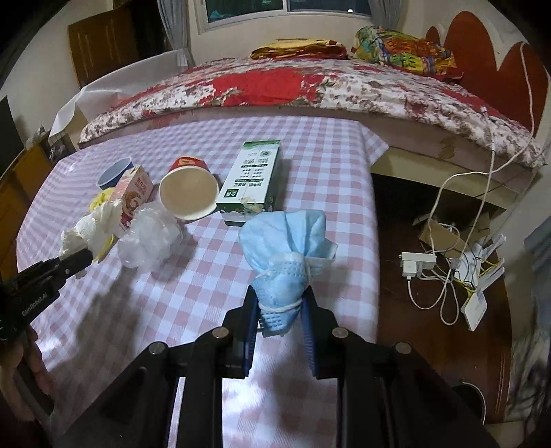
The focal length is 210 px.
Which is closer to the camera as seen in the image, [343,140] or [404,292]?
[343,140]

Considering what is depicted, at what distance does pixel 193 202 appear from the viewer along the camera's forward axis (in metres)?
0.24

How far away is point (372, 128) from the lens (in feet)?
1.37

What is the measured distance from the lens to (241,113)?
1.510 feet

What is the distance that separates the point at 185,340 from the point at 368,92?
547 mm

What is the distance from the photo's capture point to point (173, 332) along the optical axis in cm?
16.6

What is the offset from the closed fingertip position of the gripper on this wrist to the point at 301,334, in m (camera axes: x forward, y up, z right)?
(0.027, -0.041, 0.018)

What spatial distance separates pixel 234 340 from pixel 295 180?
23.5 centimetres

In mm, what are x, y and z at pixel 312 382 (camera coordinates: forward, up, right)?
(131, -109, 26)

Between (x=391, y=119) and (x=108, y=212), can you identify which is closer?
(x=108, y=212)

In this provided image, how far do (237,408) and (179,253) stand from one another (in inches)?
6.76

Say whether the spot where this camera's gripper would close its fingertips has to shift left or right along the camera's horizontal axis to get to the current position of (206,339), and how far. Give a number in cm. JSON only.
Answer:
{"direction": "left", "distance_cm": 2.8}

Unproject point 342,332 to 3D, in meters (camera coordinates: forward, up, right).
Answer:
(0.075, -0.038, 0.025)

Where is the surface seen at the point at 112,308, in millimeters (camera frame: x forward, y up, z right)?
(183, -85, -196)

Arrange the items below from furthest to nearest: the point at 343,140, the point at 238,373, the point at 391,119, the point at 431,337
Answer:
the point at 431,337 → the point at 391,119 → the point at 343,140 → the point at 238,373

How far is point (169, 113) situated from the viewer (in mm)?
491

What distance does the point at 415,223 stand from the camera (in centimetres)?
71.4

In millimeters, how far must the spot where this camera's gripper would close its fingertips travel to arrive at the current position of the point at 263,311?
31

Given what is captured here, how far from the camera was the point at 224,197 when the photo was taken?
0.697ft

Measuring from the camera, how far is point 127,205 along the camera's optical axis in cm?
24.0

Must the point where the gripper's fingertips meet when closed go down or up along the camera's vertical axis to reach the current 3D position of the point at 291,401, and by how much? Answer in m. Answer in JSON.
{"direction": "down", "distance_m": 0.086}

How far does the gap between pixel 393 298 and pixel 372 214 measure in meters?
0.48

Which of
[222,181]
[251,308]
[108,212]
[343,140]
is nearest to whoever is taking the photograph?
[251,308]

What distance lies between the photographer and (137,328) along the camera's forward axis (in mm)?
168

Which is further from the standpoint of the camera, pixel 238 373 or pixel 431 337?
pixel 431 337

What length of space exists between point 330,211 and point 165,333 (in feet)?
0.71
